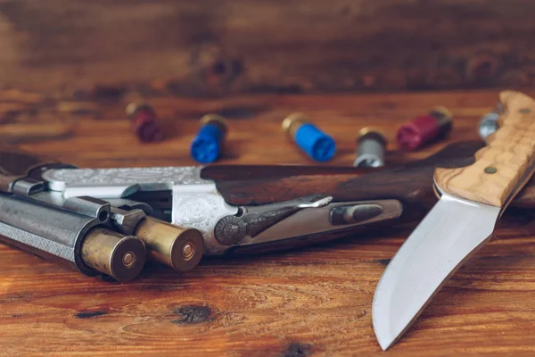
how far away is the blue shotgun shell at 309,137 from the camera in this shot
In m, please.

0.681

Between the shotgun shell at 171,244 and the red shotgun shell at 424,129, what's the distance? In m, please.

0.265

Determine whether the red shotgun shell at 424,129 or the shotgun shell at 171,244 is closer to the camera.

shotgun shell

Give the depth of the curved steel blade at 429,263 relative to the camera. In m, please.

0.491

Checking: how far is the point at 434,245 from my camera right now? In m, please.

0.499

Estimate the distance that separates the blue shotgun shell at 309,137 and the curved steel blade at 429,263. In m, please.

0.209

